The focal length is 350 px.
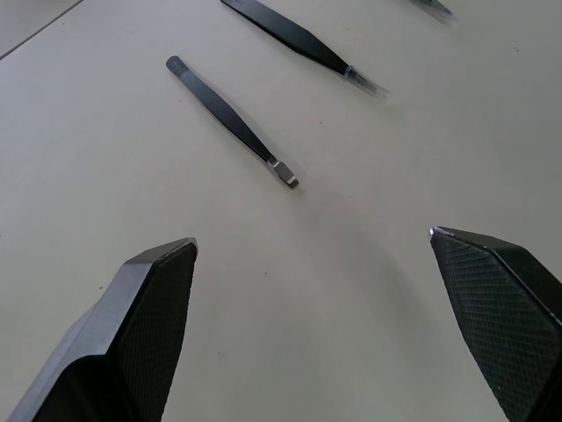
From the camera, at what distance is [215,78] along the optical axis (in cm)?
20.0

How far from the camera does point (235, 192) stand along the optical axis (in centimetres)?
17.2

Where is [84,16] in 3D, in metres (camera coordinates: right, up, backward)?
(-0.143, 0.140, -0.246)

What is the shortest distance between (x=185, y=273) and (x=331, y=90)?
131 mm

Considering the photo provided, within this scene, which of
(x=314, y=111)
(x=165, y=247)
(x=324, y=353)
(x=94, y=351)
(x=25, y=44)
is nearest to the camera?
(x=94, y=351)

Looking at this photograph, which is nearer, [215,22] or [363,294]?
[363,294]

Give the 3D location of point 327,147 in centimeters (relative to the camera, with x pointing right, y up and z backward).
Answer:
(2.3, 3.1, -17.1)

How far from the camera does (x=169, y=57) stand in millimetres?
213

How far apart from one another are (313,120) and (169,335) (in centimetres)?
13.2

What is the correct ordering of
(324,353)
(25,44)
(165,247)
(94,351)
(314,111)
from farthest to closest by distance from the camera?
(25,44) > (314,111) > (324,353) > (165,247) > (94,351)

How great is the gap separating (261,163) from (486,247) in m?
0.118

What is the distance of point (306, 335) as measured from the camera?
0.438 feet

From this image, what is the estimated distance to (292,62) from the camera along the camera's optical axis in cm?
19.3

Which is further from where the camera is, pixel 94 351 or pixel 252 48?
pixel 252 48

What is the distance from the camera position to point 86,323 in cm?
6.1

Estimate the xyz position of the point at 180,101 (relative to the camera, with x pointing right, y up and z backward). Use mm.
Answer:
(-59, 63, -199)

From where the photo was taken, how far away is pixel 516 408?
6.7 centimetres

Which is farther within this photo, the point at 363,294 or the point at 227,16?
the point at 227,16

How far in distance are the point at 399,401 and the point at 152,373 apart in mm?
83

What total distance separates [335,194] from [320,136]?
0.033 m

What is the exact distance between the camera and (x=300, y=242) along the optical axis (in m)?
0.155

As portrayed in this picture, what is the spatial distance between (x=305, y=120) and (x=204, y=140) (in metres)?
0.055

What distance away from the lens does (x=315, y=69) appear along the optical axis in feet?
0.617
